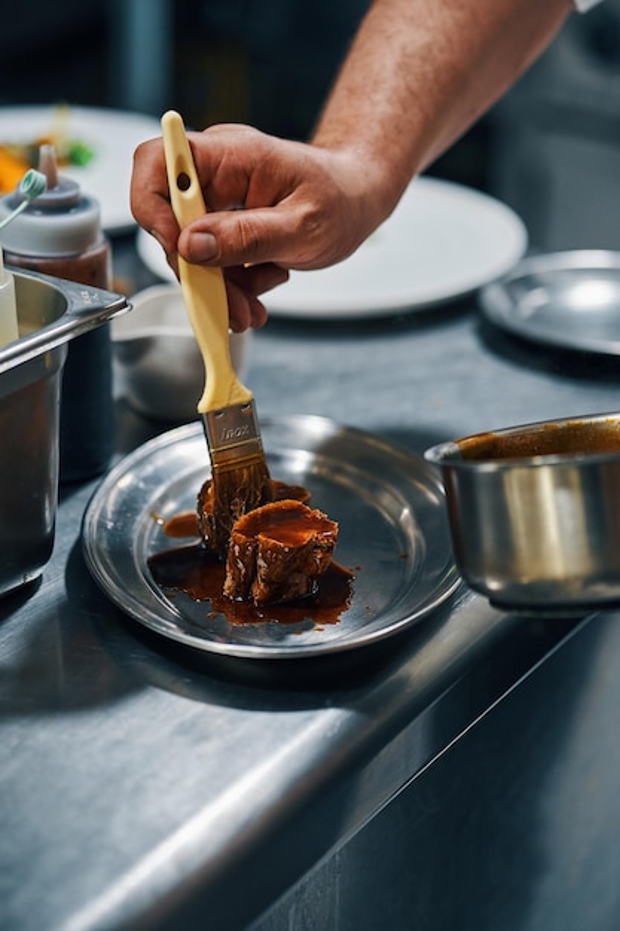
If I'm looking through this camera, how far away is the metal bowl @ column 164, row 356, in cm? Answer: ~109.0 centimetres
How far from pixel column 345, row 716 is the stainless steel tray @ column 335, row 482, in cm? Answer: ~21.1 centimetres
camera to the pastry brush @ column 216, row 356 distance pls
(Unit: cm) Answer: ~93.7 centimetres
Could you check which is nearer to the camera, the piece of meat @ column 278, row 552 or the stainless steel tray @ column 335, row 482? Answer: The piece of meat
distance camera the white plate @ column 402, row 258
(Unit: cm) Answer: ~136.8 centimetres
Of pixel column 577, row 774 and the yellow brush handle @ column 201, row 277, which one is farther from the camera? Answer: Pixel column 577, row 774
